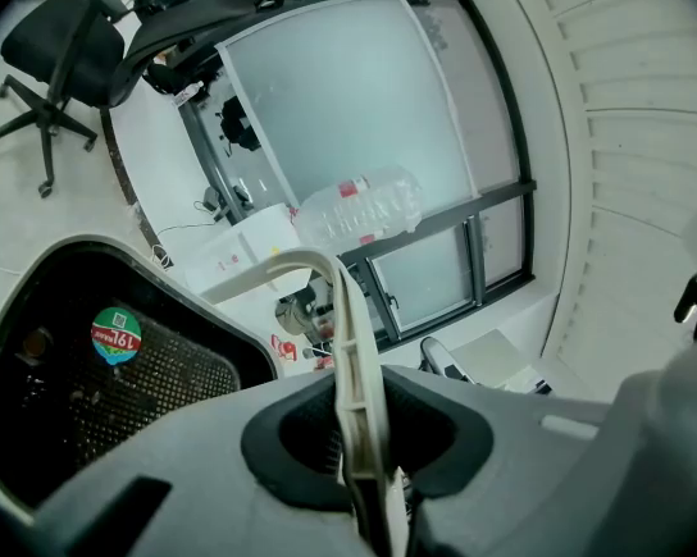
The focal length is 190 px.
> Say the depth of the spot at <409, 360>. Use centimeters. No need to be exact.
148 cm or so.
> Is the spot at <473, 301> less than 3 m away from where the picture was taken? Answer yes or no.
yes
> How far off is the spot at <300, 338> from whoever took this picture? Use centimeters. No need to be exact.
The spot at <300, 338> sits about 145 cm away.
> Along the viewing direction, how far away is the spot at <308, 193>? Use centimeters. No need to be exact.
Estimated at 113 cm.
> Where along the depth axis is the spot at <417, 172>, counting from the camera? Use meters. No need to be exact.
It's about 1.10 m away.
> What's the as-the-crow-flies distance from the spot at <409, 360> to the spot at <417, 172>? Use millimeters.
Approximately 1426 mm.
